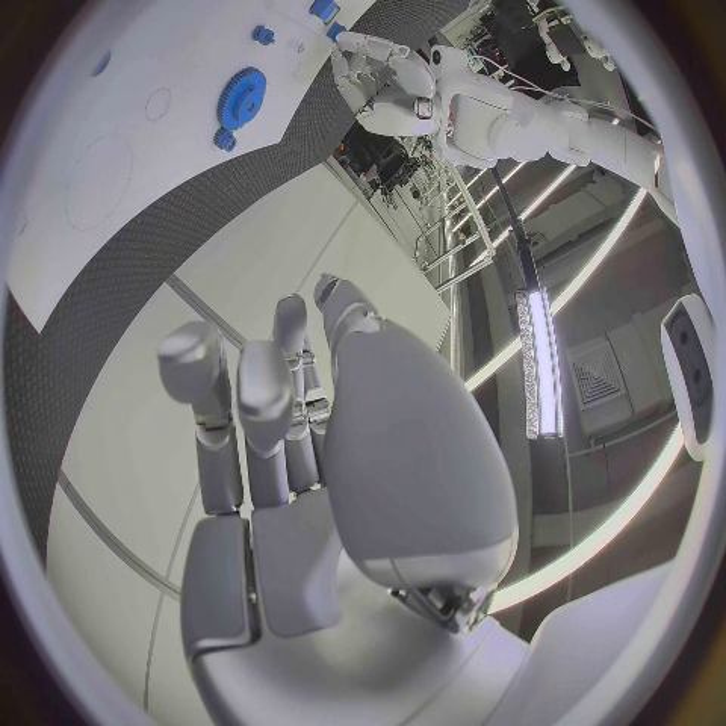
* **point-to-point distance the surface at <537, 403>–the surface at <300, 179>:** 1218mm
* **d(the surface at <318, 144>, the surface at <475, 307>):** 2284mm
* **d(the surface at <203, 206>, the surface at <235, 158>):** 70mm
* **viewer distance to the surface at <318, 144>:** 412mm
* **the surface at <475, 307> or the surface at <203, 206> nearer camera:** The surface at <203, 206>
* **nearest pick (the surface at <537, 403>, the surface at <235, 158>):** The surface at <235, 158>
